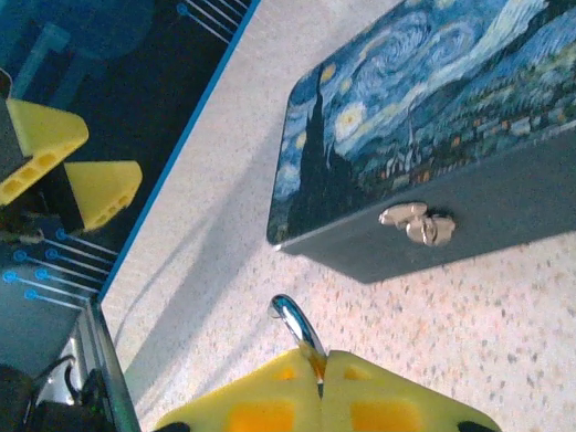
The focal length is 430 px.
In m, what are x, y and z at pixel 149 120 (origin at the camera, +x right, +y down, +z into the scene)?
(-0.239, -0.165, 0.765)

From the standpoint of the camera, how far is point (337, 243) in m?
0.219

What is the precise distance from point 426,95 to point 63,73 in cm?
66.8

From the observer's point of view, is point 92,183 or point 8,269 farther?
point 8,269

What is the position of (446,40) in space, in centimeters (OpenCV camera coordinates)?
(7.2, -8.0, 19.2)

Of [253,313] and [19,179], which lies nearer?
[19,179]

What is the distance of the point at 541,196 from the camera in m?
0.164

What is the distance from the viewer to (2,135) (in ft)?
0.788

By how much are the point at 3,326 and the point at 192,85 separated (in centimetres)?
50.7

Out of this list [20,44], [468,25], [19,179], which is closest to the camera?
[468,25]

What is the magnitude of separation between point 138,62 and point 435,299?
67.5 centimetres

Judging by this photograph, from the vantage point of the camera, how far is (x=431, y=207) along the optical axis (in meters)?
0.181

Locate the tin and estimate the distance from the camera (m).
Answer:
(447,111), 0.174 m

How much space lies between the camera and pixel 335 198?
0.688ft

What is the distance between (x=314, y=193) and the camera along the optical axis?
22.5 centimetres

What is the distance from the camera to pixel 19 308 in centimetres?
72.7

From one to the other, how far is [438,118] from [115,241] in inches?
27.95

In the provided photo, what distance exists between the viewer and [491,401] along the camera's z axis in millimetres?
185
